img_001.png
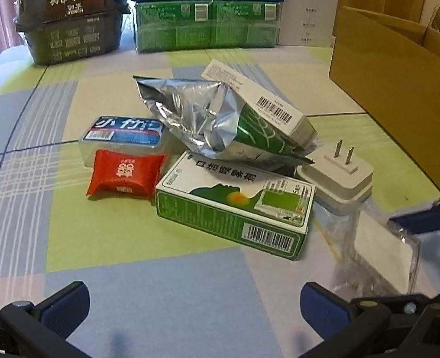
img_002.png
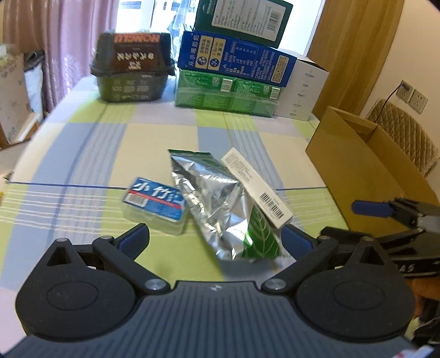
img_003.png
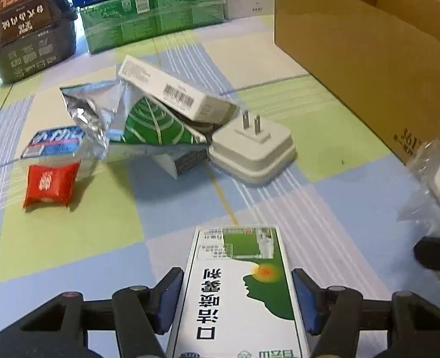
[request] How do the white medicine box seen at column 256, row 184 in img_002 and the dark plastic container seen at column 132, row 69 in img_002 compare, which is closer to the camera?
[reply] the white medicine box
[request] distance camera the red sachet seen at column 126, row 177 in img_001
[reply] approximately 260 mm
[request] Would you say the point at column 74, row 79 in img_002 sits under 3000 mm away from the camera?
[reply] yep
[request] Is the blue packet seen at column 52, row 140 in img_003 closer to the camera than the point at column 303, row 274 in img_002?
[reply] nope
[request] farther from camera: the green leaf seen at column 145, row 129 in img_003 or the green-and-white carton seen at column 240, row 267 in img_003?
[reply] the green leaf
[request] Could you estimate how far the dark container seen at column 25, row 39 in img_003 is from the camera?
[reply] approximately 427 mm
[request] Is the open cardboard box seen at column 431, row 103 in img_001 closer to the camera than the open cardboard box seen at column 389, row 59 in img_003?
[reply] nope
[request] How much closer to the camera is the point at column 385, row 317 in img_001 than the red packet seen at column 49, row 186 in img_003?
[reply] 174 mm
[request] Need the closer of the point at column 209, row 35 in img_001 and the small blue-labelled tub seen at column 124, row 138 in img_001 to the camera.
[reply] the small blue-labelled tub seen at column 124, row 138 in img_001
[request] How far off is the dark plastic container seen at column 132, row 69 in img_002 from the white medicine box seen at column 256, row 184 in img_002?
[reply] approximately 352 mm
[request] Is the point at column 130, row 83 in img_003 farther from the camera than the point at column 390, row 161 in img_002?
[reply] nope
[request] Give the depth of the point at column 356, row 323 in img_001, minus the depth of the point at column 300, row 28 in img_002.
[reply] -517 mm
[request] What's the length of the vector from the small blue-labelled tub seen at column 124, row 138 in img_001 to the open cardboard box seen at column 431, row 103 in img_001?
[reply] approximately 331 mm
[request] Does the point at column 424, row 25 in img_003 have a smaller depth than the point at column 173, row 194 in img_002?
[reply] nope
